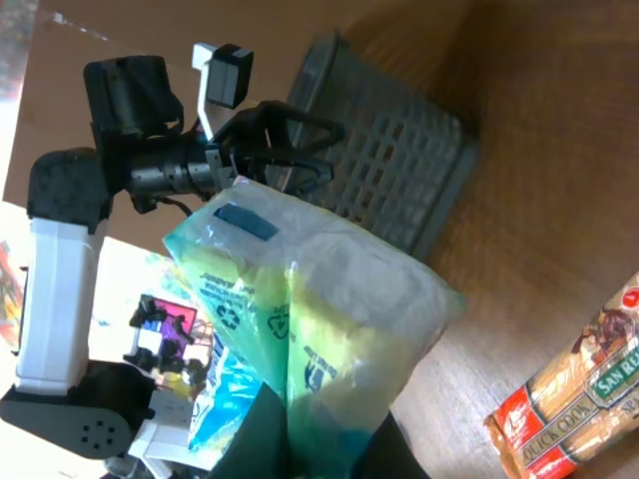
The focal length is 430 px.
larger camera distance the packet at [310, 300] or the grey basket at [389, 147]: grey basket
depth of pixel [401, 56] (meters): 0.986
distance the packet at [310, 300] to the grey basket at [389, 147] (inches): 24.0
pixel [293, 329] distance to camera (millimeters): 74
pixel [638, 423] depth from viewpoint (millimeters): 332
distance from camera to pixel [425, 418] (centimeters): 59.2
